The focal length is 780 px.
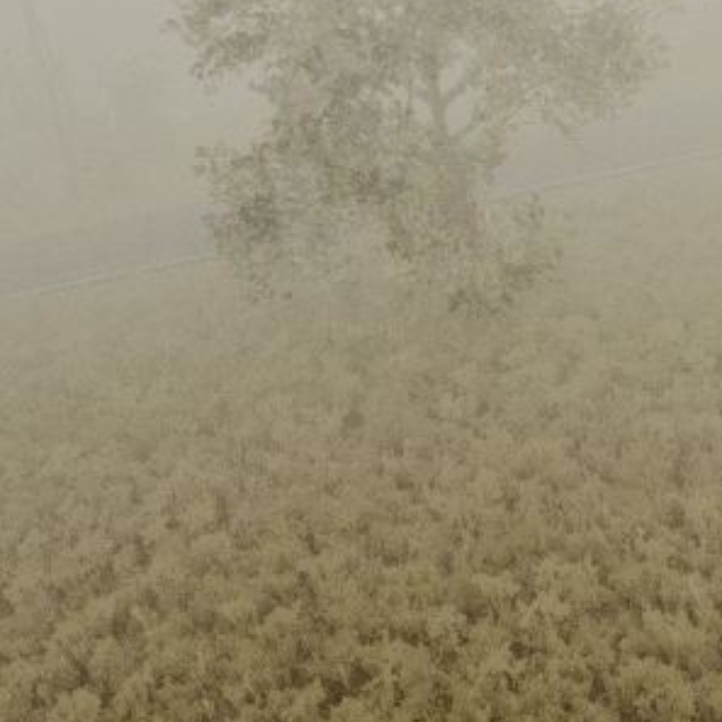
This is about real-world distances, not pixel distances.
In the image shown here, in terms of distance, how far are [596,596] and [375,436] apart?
14.1ft

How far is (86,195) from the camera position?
110 ft

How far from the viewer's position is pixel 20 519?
12797 millimetres

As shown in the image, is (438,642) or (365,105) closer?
(438,642)

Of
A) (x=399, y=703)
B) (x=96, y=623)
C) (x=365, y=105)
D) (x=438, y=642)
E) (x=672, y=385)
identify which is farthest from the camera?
(x=672, y=385)

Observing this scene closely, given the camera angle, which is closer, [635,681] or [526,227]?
[635,681]

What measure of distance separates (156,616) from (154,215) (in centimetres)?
2052

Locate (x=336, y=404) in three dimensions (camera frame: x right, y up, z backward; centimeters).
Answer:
(-42, -62, -1349)

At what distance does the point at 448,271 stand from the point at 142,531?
6.21 metres

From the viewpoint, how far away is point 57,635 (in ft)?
33.8

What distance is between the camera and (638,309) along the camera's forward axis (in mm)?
14223

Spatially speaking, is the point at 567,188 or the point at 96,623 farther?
the point at 567,188

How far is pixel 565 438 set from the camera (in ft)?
39.2

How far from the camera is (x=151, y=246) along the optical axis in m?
24.7

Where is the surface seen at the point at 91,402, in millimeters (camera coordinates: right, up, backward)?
(-5508, -711, -16248)

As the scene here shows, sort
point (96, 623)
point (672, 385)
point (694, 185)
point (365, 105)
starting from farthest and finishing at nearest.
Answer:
point (694, 185), point (672, 385), point (365, 105), point (96, 623)

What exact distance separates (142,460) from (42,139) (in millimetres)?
31673

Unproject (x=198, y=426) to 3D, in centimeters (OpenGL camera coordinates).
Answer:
(-286, -102, -1405)

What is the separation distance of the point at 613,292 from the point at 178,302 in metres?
11.0

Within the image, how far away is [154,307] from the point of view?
66.7 feet

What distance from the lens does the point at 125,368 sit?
17.7 meters

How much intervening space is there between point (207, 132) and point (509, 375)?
3302 cm

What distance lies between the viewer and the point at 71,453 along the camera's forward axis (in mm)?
14506
